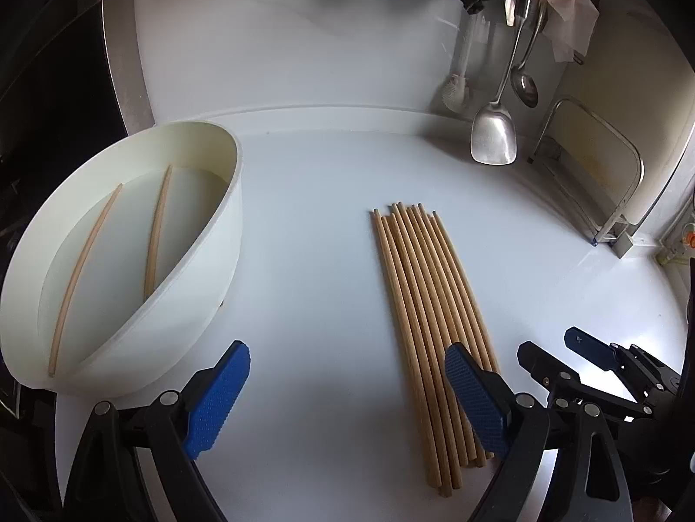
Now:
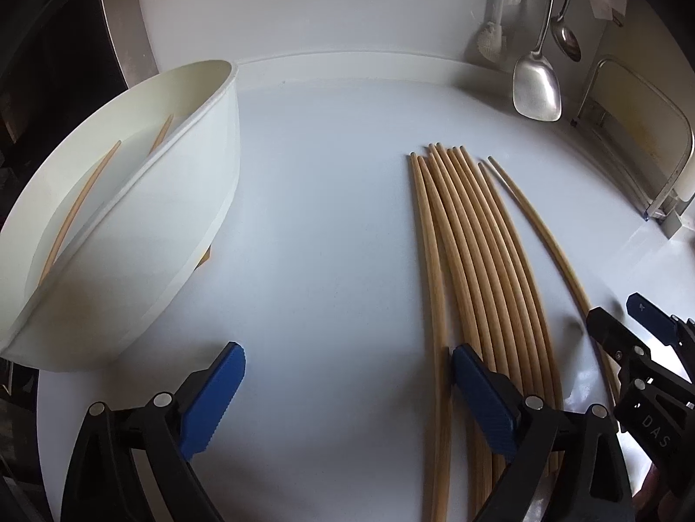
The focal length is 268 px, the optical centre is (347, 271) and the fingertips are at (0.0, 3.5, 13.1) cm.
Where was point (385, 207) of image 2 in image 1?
[356, 261]
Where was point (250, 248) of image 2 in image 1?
[254, 297]
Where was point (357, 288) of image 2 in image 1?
[339, 326]
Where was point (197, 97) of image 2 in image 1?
[195, 152]
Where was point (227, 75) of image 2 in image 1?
[235, 157]
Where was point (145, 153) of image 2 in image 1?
[152, 202]
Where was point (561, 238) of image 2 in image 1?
[508, 277]
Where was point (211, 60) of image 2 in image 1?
[210, 124]
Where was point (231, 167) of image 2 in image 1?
[238, 232]
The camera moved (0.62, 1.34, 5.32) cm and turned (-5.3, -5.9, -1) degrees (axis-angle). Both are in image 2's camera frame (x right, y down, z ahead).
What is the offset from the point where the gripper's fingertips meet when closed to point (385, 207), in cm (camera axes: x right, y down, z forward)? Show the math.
Match in image 1: (356, 261)
Lens distortion: too large to triangulate
Estimated depth: about 16.5 cm
Right of the camera: about 2.4 cm
Down from the camera: about -4.1 cm
Offset = (right, down, depth) - fingertips = (2.4, -4.1, 16.5) - (0.0, 3.5, 13.1) = (2.4, -7.6, 3.4) cm
Between the fingers? no
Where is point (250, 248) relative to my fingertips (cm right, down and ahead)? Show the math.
Match in image 1: (254, 297)
Lens distortion: small
Corrected for the turn = (254, 297) rotated by (5.3, 5.9, 1) degrees = (284, 270)
Parallax in x = 284 - 250 = 34 px
Pixels from centre = 284 - 347 = -63 px
Depth = (focal length * move right - pixels from centre * move ahead) / parallax = (268 * 0.62 - (-63) * 5.32) / 34 = (166.16 - (-335.16)) / 34 = 501.32 / 34 = 14.7 cm
Right of the camera: about -5.6 cm
Down from the camera: about -1.3 cm
Offset = (right, down, depth) - fingertips = (-5.6, -1.3, 14.7) - (0.0, 3.5, 13.1) = (-5.6, -4.8, 1.6) cm
Between the fingers? no
